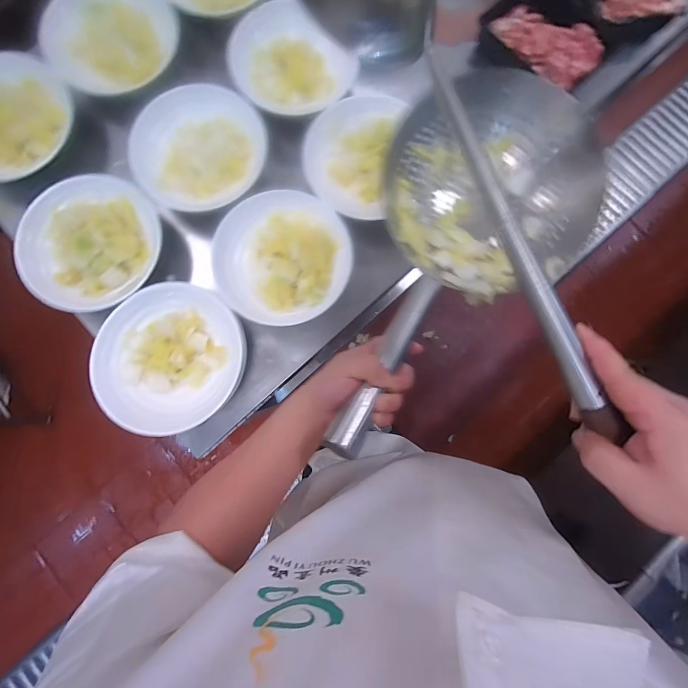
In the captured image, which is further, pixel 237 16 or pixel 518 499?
pixel 237 16

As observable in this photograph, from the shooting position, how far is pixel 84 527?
4.374 feet

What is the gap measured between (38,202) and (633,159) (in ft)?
6.592

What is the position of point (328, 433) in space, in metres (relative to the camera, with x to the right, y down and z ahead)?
(-0.014, 0.085, 0.320)

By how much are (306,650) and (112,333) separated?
0.508 metres

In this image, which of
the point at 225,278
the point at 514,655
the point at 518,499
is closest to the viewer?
the point at 514,655

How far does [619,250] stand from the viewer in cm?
144.6

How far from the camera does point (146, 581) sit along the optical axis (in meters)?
0.259

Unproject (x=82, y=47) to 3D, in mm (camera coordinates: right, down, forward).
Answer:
(-442, -502, 566)

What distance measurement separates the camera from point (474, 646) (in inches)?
5.50

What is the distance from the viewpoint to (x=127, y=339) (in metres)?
0.519

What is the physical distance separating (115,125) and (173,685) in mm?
791

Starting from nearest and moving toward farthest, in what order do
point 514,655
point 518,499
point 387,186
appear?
point 514,655
point 518,499
point 387,186

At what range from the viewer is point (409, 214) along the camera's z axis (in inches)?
17.34

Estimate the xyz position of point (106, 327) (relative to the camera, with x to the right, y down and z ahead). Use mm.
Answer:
(-359, -25, 506)

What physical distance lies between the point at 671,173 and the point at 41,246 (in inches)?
85.01

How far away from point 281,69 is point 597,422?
0.690 meters

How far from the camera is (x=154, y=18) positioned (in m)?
0.583

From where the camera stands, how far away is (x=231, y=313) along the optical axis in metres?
0.512

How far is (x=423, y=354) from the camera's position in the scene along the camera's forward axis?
4.452 feet

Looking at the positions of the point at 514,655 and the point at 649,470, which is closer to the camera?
the point at 514,655

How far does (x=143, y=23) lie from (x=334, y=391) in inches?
28.84

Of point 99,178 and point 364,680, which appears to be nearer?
point 364,680
